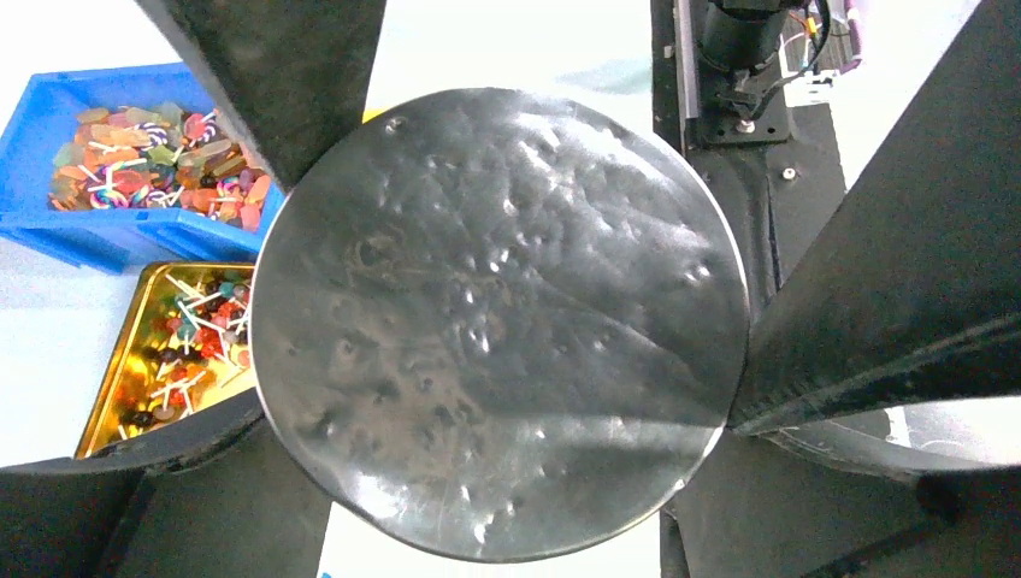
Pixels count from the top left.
Q1. distance from camera to the round silver lid (centimetres)?
A1. 8.8 centimetres, roughly.

Q2. how wide the round silver lid is (centimetres)?
A2. roughly 8.2 centimetres

